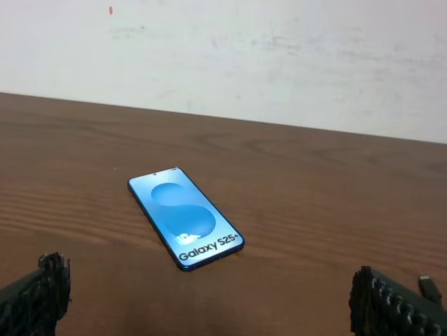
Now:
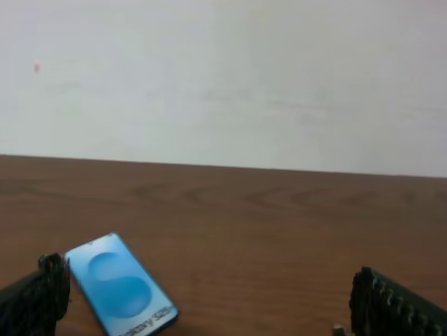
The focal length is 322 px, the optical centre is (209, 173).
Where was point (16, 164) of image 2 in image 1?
[83, 109]
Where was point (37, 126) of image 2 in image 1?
[105, 73]
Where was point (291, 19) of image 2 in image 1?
out of view
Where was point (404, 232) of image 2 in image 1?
out of view
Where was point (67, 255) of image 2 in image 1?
[130, 182]
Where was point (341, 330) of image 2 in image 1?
[430, 281]
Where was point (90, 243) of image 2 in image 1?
[154, 174]
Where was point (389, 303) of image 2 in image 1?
on the gripper
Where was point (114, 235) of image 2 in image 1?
[179, 169]
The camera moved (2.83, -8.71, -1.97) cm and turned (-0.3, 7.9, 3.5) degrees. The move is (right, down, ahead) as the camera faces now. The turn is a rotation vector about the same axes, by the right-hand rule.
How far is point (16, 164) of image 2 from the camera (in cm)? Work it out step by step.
Same point in image 1: (83, 109)
Lens distortion: small
With the camera's turn undone = (83, 109) rotated by (0.3, -7.9, -3.5) degrees = (24, 113)
Disparity in y = 113 - 164 = -51 px
Pixels from centre = 113 - 173 = -60 px
Depth = (focal length · move down - pixels from centre · move ahead) / disparity = (322 · (-8.71) - (-60) · (-1.97)) / (-51) = (-2804.62 - 118.2) / (-51) = -2922.82 / (-51) = 57.3 cm
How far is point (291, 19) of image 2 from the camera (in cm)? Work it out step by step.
Same point in image 1: out of view, so can't triangulate
Estimated depth ≈ 51.8 cm
